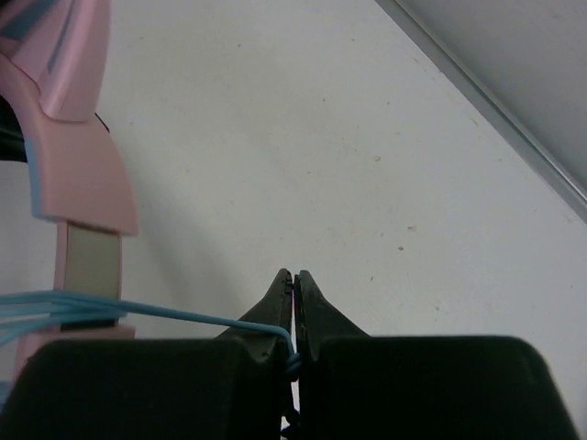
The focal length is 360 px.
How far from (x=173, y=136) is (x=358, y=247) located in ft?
0.775

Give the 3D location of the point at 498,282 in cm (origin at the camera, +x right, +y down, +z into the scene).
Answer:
(21.9, 6.0, 37.5)

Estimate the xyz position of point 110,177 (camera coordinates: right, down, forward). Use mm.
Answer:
(-55, -15, 108)

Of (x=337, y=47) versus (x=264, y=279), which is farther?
(x=337, y=47)

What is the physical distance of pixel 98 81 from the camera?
0.108 meters

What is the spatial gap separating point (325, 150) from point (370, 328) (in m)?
0.200

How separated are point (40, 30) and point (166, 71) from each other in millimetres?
349

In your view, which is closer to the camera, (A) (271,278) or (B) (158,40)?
(A) (271,278)

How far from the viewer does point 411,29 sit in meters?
0.498

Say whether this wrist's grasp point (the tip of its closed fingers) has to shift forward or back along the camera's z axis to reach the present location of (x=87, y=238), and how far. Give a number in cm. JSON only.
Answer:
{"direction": "back", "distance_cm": 5.4}

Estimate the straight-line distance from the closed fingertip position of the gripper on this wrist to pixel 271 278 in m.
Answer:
0.211

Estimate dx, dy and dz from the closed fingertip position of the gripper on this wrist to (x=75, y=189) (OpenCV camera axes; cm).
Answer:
(-5.6, -3.3, -5.3)

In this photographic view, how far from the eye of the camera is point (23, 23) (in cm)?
11.2

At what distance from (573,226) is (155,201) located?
0.469 metres

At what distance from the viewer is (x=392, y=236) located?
0.383m

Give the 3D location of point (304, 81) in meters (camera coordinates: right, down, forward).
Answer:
(0.015, -0.179, 0.441)

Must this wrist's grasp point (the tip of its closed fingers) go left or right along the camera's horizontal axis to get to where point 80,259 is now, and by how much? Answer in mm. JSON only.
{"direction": "left", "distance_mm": 54}

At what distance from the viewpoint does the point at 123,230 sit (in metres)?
0.105

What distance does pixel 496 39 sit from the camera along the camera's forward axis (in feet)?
1.498

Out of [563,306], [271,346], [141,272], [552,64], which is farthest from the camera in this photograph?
[552,64]

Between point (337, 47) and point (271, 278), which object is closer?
point (271, 278)

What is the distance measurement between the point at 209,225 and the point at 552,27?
44.6cm

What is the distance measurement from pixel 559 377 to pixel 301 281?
14.37 inches

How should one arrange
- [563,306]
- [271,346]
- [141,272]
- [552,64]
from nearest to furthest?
[271,346] < [141,272] < [563,306] < [552,64]

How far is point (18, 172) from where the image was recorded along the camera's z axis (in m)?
0.367

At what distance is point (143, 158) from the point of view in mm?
386

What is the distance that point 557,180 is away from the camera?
436 mm
